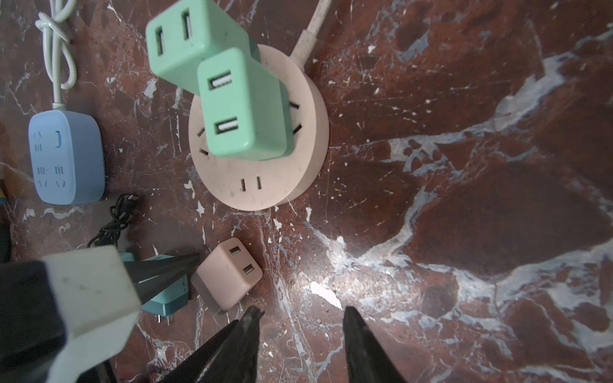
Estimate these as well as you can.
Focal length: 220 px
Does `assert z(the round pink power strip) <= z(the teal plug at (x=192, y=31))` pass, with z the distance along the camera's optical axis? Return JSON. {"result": "no"}
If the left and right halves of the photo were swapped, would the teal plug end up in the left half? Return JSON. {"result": "no"}
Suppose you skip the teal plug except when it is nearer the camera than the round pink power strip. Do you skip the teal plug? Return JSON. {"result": "no"}
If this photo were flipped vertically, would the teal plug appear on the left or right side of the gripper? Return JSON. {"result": "left"}
